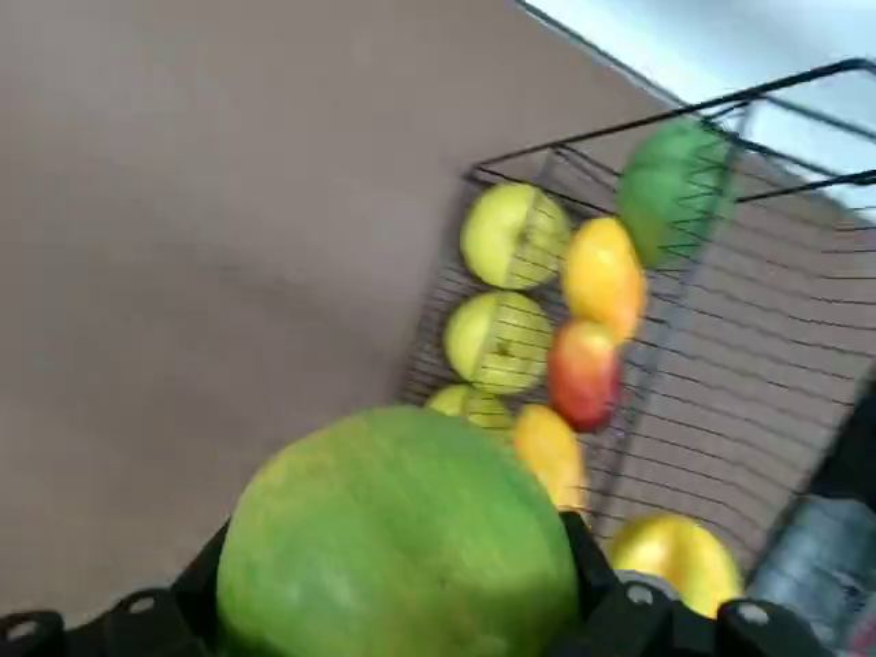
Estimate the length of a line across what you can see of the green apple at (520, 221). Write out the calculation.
Actual size ≈ 10.6 cm
Opposite edges: (497, 285), (534, 186)
Size in the image = √((534 - 497)² + (285 - 186)²) = 106 px
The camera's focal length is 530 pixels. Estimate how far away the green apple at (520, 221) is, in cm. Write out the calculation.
Depth = focal length × actual size / size in the image = 530 × 10.6 / 106 = 53.0 cm
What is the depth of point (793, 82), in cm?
22.4
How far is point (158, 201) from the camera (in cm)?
59.1
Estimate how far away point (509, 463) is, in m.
0.120
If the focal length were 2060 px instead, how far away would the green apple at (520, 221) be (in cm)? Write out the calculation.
Depth = focal length × actual size / size in the image = 2060 × 10.6 / 106 = 206.0 cm
